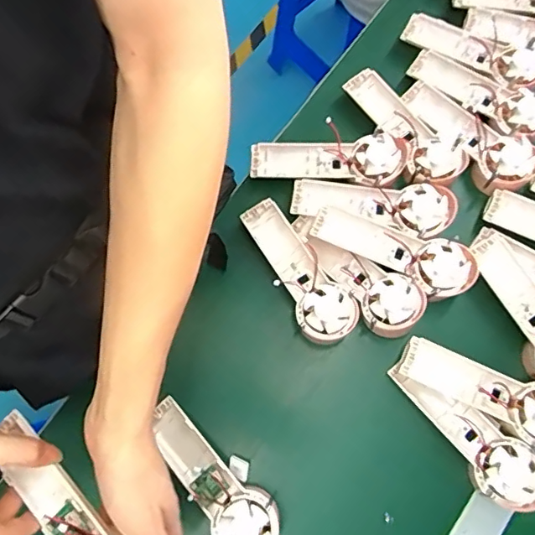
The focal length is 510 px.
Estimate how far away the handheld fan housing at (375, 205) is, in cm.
56.5
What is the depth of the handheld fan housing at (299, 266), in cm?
54.9
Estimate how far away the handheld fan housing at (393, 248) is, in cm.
55.2
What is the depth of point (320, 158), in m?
0.569
